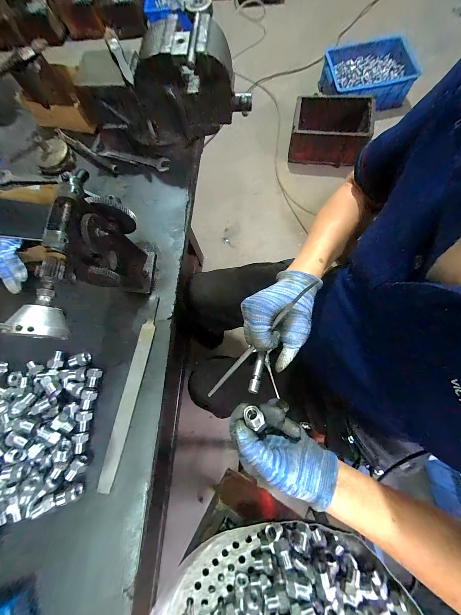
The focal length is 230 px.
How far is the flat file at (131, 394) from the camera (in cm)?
36.4
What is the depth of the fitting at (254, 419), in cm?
25.5
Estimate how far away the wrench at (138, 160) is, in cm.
49.7
